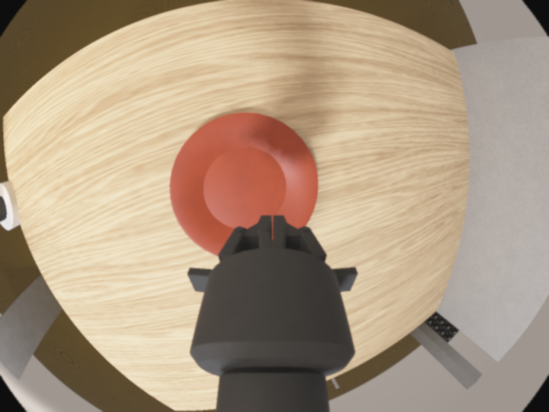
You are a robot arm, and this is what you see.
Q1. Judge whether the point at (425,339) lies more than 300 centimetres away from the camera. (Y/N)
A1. N

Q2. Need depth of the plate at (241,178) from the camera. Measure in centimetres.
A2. Somewhere near 23.8 centimetres.

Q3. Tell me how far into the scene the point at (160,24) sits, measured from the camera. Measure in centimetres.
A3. It's roughly 15.6 centimetres from the lens.

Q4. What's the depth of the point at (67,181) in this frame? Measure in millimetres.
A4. Depth: 175 millimetres.

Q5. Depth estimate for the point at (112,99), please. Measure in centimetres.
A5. Roughly 17.0 centimetres.

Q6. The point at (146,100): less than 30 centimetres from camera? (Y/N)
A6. Y

